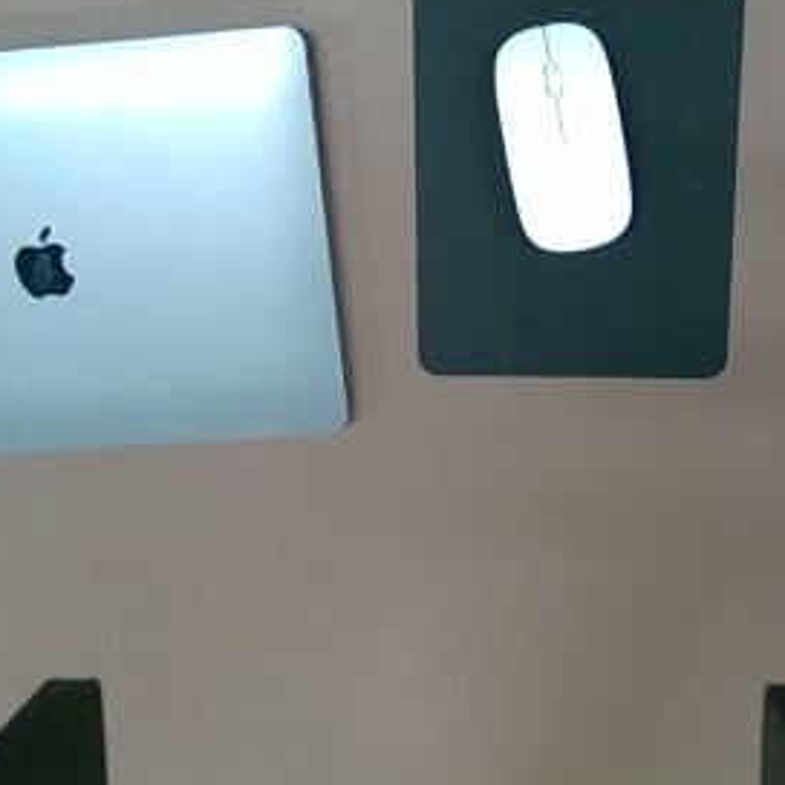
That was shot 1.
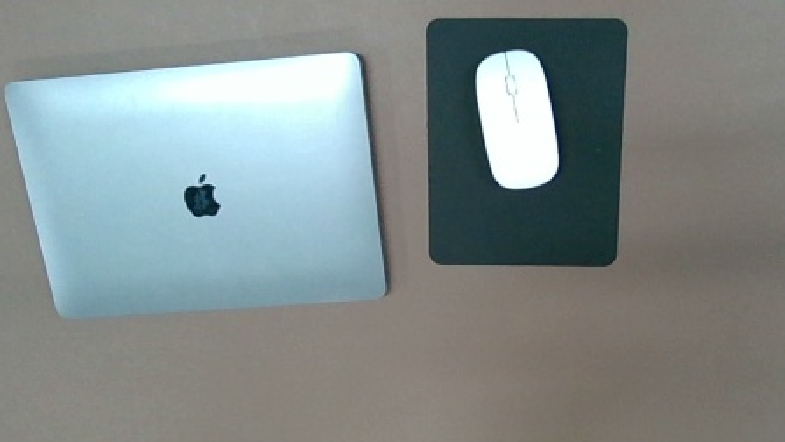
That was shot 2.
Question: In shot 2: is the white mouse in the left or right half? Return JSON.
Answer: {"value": "right"}

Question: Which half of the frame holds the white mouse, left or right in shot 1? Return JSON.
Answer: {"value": "right"}

